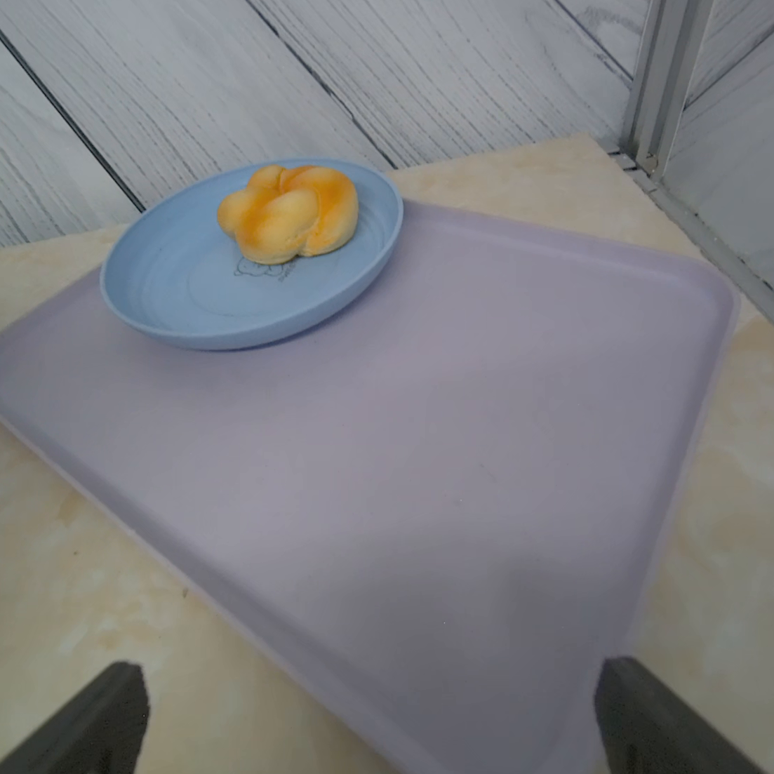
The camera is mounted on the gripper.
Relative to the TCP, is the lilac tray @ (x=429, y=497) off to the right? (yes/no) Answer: Yes.
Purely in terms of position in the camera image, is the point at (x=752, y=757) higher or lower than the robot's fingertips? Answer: Lower.
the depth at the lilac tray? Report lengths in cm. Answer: 18.7
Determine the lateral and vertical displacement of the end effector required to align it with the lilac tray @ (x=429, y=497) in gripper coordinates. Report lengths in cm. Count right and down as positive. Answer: [2.3, 2.9]
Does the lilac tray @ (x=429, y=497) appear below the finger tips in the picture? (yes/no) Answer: No.
